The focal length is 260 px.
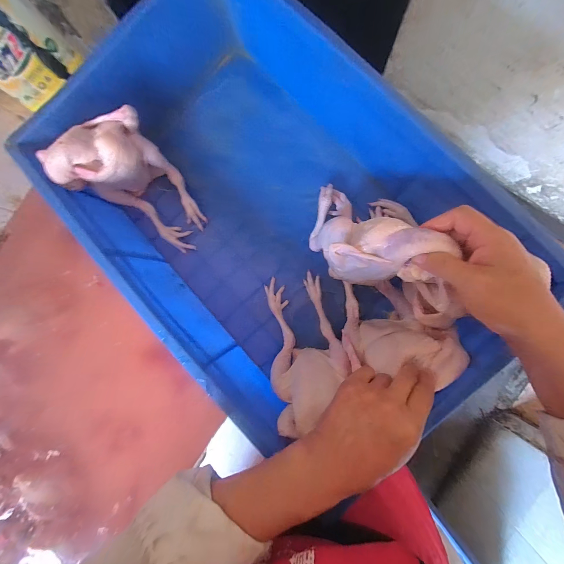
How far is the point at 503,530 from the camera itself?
932mm

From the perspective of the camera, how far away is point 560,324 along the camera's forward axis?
0.682 feet

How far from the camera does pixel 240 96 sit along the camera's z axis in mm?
487

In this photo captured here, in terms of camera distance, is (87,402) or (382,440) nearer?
(382,440)

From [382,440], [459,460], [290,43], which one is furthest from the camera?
[459,460]

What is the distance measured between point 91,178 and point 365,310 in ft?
1.528

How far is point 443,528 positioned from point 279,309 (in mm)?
1022

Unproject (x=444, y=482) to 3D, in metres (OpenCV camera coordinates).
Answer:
(0.719, 0.887, 1.172)

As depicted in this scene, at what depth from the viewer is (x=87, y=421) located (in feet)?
2.161

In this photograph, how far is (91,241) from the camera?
34.9 cm

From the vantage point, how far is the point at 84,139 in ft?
1.141

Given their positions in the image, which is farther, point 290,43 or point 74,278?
point 74,278

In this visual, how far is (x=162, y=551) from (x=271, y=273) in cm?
35.7

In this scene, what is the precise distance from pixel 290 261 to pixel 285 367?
0.595 feet

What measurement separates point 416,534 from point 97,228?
57.5cm

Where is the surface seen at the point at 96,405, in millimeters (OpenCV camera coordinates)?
(-468, 310, 668)

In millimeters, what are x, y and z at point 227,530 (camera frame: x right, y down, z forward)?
(-45, 204, 217)

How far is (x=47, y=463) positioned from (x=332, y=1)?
6.449ft

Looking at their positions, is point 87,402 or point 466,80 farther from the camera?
point 466,80

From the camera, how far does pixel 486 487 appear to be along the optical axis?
1.024m

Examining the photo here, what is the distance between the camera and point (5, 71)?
17.24 inches

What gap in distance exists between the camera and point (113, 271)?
1.102 ft

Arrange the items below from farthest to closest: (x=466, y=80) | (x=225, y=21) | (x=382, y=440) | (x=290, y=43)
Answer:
(x=466, y=80) → (x=225, y=21) → (x=290, y=43) → (x=382, y=440)
